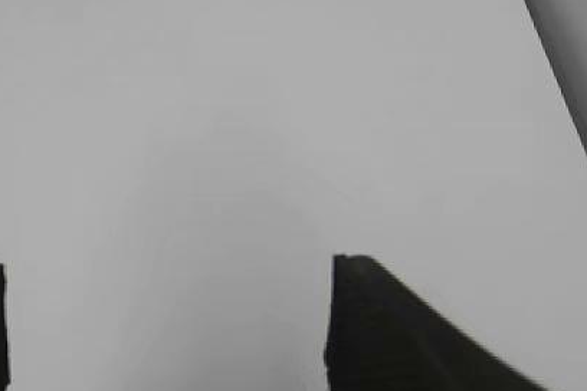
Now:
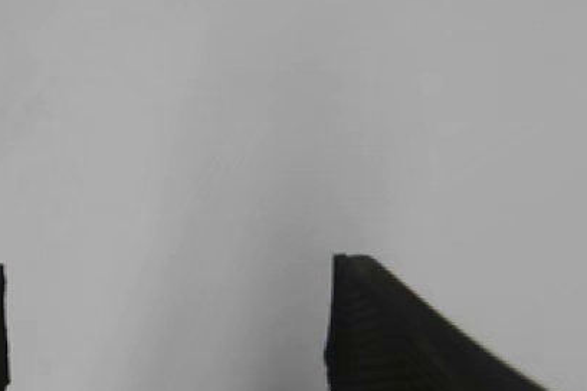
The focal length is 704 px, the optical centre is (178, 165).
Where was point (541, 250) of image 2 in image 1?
[476, 137]
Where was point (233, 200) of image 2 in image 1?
[152, 143]
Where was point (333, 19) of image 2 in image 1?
out of view
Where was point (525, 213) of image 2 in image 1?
[451, 106]
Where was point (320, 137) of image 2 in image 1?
[231, 71]
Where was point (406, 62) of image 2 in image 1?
out of view
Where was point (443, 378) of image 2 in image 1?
on the gripper
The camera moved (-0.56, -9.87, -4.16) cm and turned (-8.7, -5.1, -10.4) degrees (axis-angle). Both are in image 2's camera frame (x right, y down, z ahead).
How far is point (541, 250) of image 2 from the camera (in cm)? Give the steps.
In image 1: (476, 137)
Lens distortion: small
With the camera's turn undone = (476, 137) rotated by (8.7, 5.1, 10.4) degrees = (567, 89)
Shift in y = 89 − 250 = -161 px
Pixels from centre = 89 − 165 = -76 px
Depth = (focal length × move down − pixels from centre × move ahead) / shift = (704 × (-9.87) − (-76) × (-4.16)) / (-161) = (-6948.48 − 316.16) / (-161) = -7264.64 / (-161) = 45.1 cm
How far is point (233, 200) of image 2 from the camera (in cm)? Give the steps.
In image 1: (152, 143)
Lens distortion: small
With the camera's turn undone = (152, 143) rotated by (8.7, 5.1, 10.4) degrees = (229, 36)
Shift in y = 36 − 200 = -164 px
Pixels from centre = 36 − 165 = -129 px
Depth = (focal length × move down − pixels from centre × move ahead) / shift = (704 × (-9.87) − (-129) × (-4.16)) / (-164) = (-6948.48 − 536.64) / (-164) = -7485.12 / (-164) = 45.6 cm
